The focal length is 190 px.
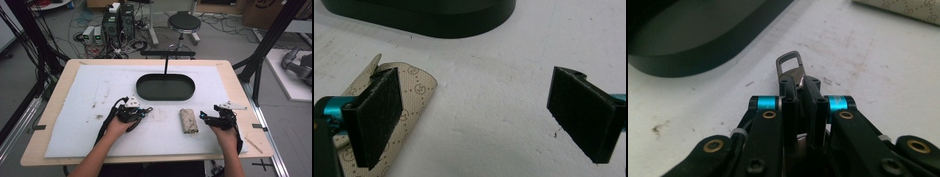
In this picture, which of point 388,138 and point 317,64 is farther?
point 317,64

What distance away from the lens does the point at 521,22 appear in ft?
0.728

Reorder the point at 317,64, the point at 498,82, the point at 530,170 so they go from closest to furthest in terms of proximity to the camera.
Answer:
the point at 530,170 → the point at 498,82 → the point at 317,64

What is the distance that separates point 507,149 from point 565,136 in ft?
0.140

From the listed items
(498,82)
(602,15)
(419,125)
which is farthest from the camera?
(602,15)

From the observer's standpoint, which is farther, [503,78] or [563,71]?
[503,78]

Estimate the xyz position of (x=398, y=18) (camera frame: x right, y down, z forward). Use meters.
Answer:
(-0.079, -0.077, 0.210)

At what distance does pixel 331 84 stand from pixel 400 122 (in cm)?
10.1

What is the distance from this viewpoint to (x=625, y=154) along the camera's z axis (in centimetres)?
13.1

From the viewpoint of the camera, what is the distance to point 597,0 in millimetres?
242

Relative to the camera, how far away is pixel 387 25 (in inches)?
8.93

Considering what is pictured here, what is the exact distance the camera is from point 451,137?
0.466ft

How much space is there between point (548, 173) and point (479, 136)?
0.050m

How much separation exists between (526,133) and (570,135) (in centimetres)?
5.4

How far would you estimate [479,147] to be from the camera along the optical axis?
0.137 m

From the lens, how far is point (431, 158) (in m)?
0.133

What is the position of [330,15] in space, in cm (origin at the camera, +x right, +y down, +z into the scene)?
(-19.2, -10.1, 25.4)

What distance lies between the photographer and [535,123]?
14.6 centimetres

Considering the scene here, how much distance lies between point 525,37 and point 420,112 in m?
0.134

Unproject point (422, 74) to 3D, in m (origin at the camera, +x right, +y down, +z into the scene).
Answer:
(-0.038, -0.011, 0.151)

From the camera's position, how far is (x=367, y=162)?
6.8 centimetres

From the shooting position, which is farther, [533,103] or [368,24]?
[368,24]

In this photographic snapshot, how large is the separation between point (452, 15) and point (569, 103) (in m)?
0.139
